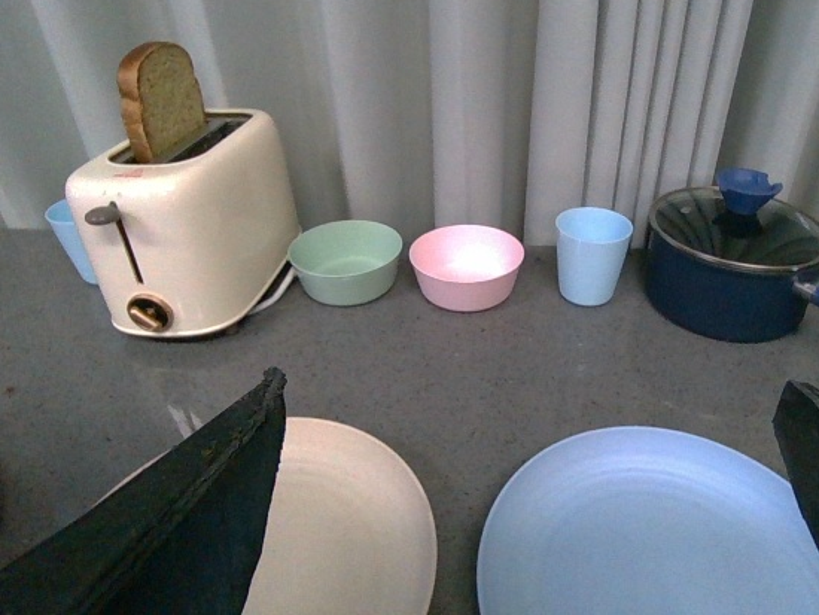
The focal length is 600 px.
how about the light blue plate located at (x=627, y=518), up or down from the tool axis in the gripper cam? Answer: down
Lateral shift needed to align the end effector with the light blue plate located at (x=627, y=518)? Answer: 9.0 centimetres right
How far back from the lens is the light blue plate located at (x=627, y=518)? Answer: approx. 38.8 centimetres
